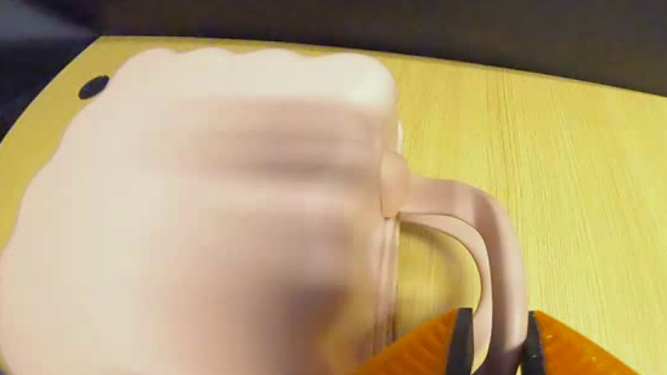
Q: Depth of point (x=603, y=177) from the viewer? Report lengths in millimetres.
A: Looks like 341 mm.
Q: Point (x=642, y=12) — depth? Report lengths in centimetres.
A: That's 25.6 cm.
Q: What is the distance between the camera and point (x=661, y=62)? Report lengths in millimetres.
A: It's 303 mm away.
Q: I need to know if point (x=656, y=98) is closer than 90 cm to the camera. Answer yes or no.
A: Yes.
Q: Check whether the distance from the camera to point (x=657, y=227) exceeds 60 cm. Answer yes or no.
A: No.
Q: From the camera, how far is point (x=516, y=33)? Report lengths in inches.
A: Roughly 13.4 in.
